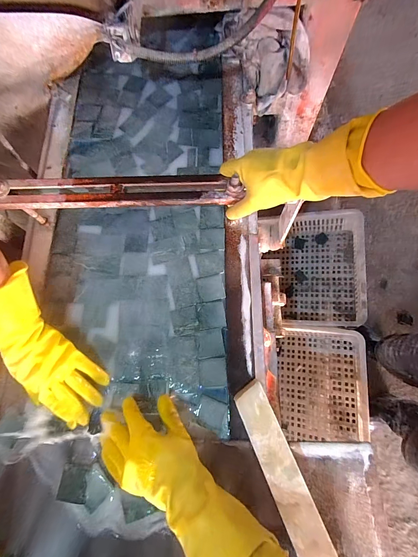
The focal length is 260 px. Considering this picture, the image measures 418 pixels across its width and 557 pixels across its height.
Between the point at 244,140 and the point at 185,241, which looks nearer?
the point at 185,241

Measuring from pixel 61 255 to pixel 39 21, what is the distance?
0.430 m

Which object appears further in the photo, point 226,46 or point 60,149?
point 60,149

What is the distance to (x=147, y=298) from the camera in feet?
1.596

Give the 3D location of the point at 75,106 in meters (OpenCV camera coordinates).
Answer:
(-0.306, -0.393, 0.590)

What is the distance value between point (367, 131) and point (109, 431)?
0.505 meters

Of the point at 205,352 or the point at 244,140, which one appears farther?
the point at 244,140

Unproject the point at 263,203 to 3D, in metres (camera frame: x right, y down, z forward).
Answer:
(0.080, -0.111, 0.379)

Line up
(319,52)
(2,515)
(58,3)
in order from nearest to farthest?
1. (2,515)
2. (58,3)
3. (319,52)

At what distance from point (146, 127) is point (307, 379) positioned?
0.927m

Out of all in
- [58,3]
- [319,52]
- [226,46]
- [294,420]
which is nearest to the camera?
[226,46]

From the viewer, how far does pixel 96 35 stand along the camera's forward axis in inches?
20.00

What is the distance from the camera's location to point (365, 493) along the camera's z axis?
0.382 metres

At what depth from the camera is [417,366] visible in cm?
58.9

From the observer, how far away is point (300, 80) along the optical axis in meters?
0.629

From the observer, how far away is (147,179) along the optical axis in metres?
0.416

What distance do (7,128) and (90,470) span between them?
82.6 cm

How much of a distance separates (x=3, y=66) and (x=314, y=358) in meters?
1.155

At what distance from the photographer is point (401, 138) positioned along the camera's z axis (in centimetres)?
22.7

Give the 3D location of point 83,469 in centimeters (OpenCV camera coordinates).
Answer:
(-19.7, 29.9, 40.6)

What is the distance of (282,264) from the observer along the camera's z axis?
1.097 m

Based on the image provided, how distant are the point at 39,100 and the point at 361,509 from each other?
3.428 feet

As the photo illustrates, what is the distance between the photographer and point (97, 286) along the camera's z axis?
493 millimetres
